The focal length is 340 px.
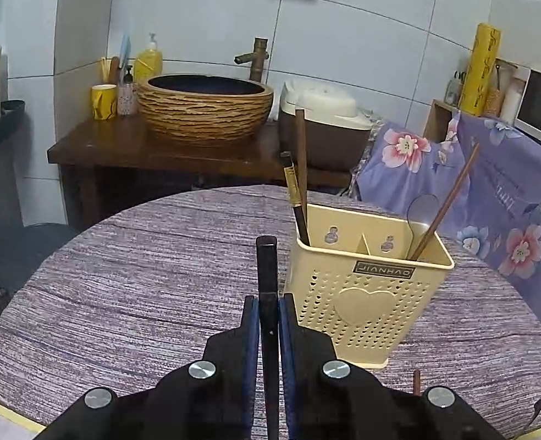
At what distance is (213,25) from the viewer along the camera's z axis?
100.8 centimetres

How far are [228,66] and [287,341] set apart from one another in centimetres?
115.9

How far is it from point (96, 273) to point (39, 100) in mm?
620

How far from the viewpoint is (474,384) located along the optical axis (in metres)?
0.320

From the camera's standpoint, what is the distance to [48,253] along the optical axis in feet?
2.512

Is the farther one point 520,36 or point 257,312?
point 520,36

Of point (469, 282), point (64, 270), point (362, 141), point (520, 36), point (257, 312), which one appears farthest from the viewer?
point (520, 36)

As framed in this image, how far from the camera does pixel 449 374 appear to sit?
33.5 centimetres

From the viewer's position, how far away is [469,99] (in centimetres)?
102.1

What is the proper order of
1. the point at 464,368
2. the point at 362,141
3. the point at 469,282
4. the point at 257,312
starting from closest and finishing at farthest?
the point at 257,312, the point at 464,368, the point at 469,282, the point at 362,141

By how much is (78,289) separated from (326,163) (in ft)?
2.064

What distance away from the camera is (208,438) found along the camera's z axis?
0.217 feet

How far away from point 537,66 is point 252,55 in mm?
957

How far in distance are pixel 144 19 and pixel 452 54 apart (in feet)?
3.920

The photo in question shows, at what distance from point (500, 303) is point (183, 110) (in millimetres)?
767

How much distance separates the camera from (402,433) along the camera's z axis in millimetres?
63

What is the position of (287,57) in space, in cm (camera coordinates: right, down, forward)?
(6.2, -57.5, 109.9)

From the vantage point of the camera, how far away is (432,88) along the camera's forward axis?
1200 millimetres

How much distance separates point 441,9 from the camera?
1.020 meters

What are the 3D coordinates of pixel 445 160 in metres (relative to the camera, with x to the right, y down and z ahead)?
(0.500, -0.170, 0.863)

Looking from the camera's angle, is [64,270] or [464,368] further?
[64,270]

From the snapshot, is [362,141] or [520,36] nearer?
[362,141]

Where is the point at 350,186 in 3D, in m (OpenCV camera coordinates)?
(0.207, -0.088, 0.857)
